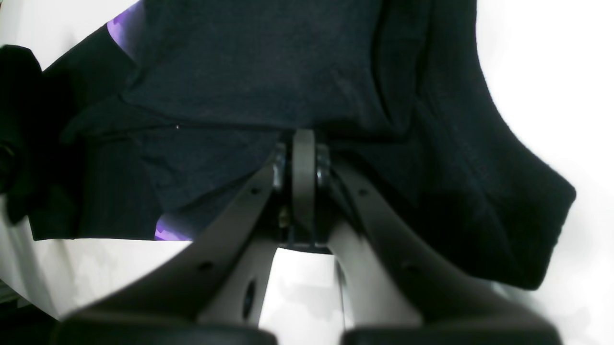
Of the spot at pixel [70, 199] and the spot at pixel [522, 30], which lies nearer to the camera?
Answer: The spot at pixel [522, 30] is in front.
Of the spot at pixel [141, 249] and the spot at pixel [522, 182], which lies nearer to the camera?
Answer: The spot at pixel [522, 182] is in front.
Of the spot at pixel [169, 144] and the spot at pixel [608, 297], which lies nearer to the camera?
Answer: The spot at pixel [608, 297] is in front.
